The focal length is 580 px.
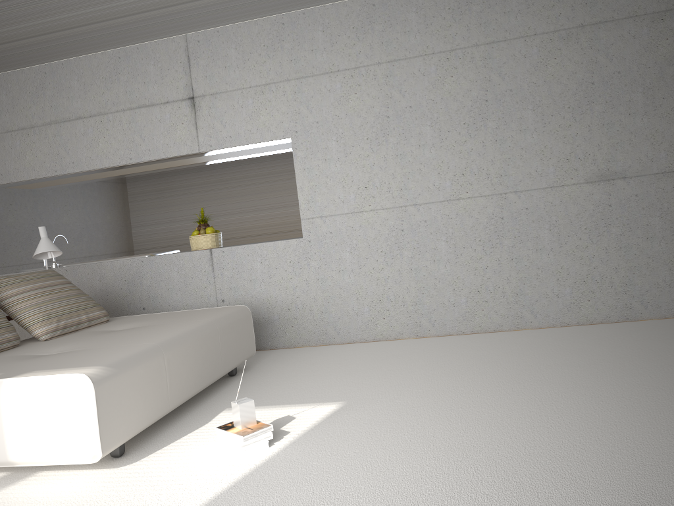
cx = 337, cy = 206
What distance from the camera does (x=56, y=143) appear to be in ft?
19.9

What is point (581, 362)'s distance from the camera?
3.81 metres

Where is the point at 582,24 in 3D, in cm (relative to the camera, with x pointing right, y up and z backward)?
(208, 154, -493)

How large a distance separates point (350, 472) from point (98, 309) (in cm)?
304

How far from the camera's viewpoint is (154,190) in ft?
33.9

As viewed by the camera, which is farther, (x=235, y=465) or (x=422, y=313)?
(x=422, y=313)

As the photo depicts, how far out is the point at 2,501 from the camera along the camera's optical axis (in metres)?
2.72

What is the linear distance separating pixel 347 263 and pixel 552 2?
2893 millimetres

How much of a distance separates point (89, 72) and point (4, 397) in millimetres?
3928

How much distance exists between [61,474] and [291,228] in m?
6.89

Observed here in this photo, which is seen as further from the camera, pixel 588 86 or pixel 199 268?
pixel 199 268

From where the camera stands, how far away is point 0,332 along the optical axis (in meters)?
3.92

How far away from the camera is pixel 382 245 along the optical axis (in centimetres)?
529

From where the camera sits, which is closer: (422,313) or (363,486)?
(363,486)

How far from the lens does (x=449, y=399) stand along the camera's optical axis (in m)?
3.39

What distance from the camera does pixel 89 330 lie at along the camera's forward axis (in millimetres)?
4513

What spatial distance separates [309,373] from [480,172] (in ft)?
7.38

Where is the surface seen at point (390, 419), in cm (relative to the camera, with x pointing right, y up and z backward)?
(29, -116, -318)

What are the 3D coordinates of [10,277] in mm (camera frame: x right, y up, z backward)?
(-2498, -539, -4447)

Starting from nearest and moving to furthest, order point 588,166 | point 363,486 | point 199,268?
point 363,486, point 588,166, point 199,268

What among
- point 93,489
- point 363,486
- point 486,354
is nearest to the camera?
point 363,486

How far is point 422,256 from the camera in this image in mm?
5214

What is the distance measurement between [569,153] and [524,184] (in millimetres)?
455
